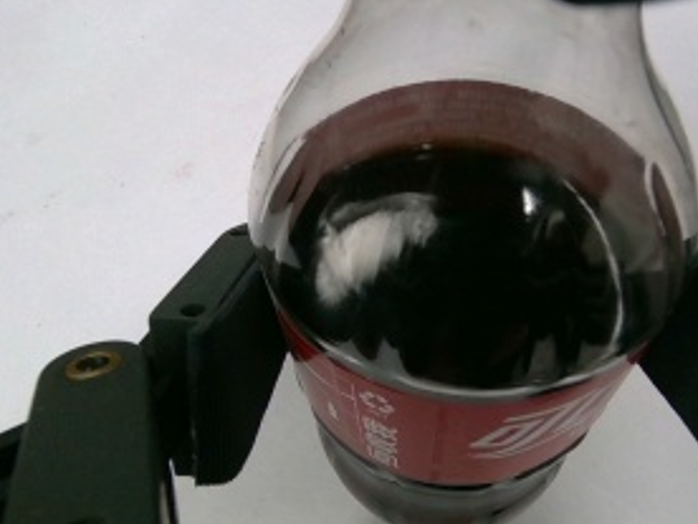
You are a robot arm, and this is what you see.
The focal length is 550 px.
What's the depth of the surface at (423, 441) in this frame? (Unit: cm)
It's about 8 cm away.
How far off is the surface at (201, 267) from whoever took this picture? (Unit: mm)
That's 91 mm.
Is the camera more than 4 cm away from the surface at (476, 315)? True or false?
true
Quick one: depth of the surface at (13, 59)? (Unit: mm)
It's about 333 mm away.
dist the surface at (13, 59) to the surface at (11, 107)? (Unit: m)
About 0.04 m.
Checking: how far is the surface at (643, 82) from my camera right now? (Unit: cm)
Approximately 6 cm.
